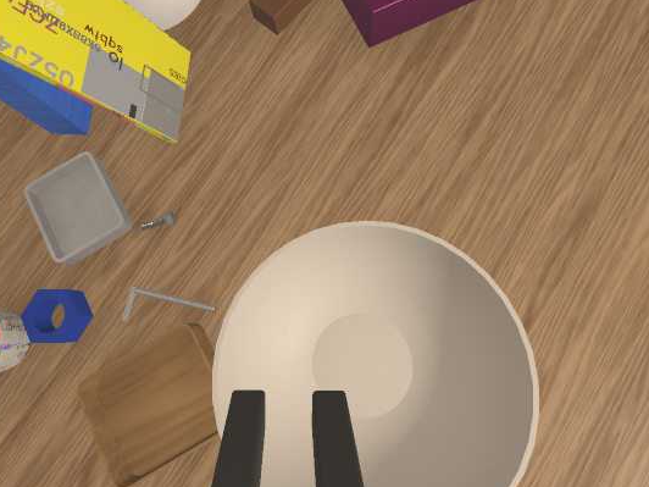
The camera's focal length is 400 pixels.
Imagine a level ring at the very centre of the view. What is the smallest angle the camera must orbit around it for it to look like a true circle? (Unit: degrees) 11 degrees.
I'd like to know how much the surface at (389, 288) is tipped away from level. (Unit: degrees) 41 degrees.
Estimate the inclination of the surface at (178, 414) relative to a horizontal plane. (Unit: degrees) 0 degrees.
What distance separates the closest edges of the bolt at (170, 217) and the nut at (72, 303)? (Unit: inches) 2.6 in.
